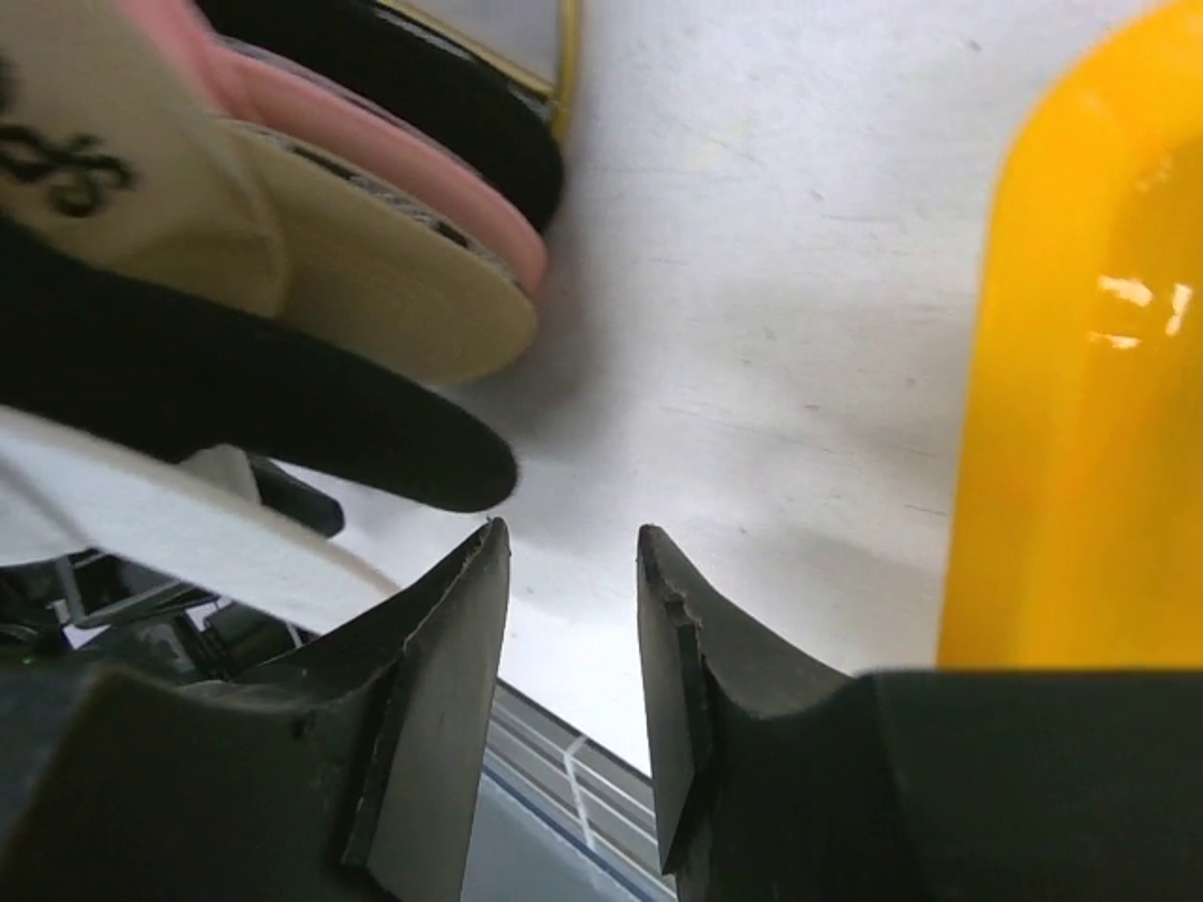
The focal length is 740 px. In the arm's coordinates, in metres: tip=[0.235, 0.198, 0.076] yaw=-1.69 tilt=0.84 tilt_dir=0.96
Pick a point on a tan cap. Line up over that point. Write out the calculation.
Tan cap: at (119, 170)
Going straight down, the gripper lands at: (758, 436)
Offset right in the picture ≈ -0.033 m
Offset up in the picture ≈ 0.074 m
Picture right, in the arm's axes = (cos(yaw), sin(yaw)) = (cos(-1.69), sin(-1.69)) = (-0.119, -0.993)
Picture up, in the arm's axes = (-sin(yaw), cos(yaw)) = (0.993, -0.119)
Move = offset right × picture right + offset up × picture up = -0.033 × (-0.119, -0.993) + 0.074 × (0.993, -0.119) = (0.077, 0.024) m
Target = tip + move = (0.235, 0.198) + (0.077, 0.024) = (0.312, 0.222) m
Length of the move = √(0.077² + 0.024²) = 0.081 m
Lined up before moving (within 0.02 m)? 0.081 ≥ 0.02, so no
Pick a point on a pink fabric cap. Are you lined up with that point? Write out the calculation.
Pink fabric cap: at (277, 98)
Going straight down, the gripper lands at: (758, 436)
Offset right in the picture ≈ -0.038 m
Offset up in the picture ≈ 0.081 m
Picture right, in the arm's axes = (cos(yaw), sin(yaw)) = (cos(-1.69), sin(-1.69)) = (-0.119, -0.993)
Picture up, in the arm's axes = (-sin(yaw), cos(yaw)) = (0.993, -0.119)
Move = offset right × picture right + offset up × picture up = -0.038 × (-0.119, -0.993) + 0.081 × (0.993, -0.119) = (0.085, 0.028) m
Target = tip + move = (0.235, 0.198) + (0.085, 0.028) = (0.320, 0.226) m
Length of the move = √(0.085² + 0.028²) = 0.089 m
Lined up (within 0.02 m)? 0.089 ≥ 0.02, so no
